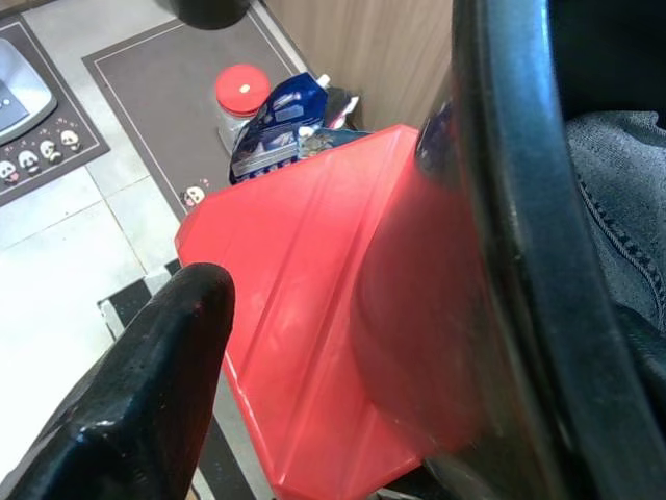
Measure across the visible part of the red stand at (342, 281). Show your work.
Actual span ≈ 26.2 cm
Opposite edges: (296, 164), (416, 467)
Span in the image = √((416 - 296)² + (467 - 164)²) = 326 px
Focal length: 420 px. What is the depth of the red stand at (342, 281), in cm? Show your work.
Distance from the camera = focal length · actual span / span in the image = 420 · 26.2 / 326 = 33.8 cm
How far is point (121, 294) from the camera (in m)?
0.73
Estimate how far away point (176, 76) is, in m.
0.91
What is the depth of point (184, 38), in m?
0.93
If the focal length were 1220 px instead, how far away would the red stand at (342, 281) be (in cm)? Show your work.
Distance from the camera = focal length · actual span / span in the image = 1220 · 26.2 / 326 = 98.0 cm
